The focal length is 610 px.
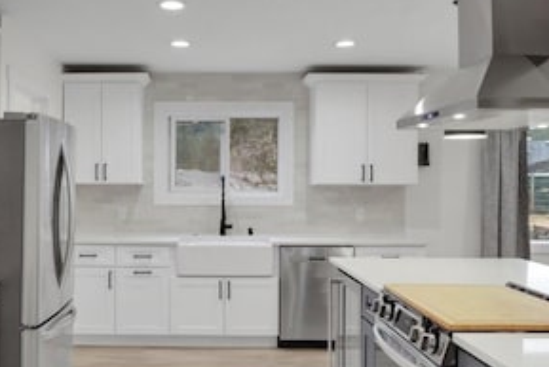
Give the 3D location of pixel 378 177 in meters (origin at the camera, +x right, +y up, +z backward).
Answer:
(0.87, 0.05, -5.41)

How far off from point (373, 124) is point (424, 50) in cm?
81

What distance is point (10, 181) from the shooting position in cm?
278

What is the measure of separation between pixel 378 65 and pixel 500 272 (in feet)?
8.25

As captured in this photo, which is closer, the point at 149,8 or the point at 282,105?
the point at 149,8

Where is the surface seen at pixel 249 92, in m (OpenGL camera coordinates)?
(-0.25, 0.85, -5.65)

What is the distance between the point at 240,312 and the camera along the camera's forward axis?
503cm

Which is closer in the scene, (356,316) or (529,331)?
(529,331)

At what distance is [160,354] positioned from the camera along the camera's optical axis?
4.82 m

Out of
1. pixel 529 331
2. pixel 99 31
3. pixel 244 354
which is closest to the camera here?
pixel 529 331

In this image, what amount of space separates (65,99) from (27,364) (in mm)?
2870

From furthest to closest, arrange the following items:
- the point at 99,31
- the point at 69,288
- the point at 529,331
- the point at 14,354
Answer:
1. the point at 99,31
2. the point at 69,288
3. the point at 14,354
4. the point at 529,331

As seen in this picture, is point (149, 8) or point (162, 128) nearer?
point (149, 8)

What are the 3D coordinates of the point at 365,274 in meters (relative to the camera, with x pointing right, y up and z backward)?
(0.45, -0.47, -3.24)

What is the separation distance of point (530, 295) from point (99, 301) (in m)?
3.39

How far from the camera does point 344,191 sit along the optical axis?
18.9 ft

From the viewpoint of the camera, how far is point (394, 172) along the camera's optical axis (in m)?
5.43

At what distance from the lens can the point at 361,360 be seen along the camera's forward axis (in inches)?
130

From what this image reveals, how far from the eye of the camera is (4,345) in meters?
2.78

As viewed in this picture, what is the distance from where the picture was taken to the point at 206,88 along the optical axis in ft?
18.4

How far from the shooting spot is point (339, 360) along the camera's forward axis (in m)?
3.83

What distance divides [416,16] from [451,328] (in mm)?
2277

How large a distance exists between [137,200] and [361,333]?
289 cm
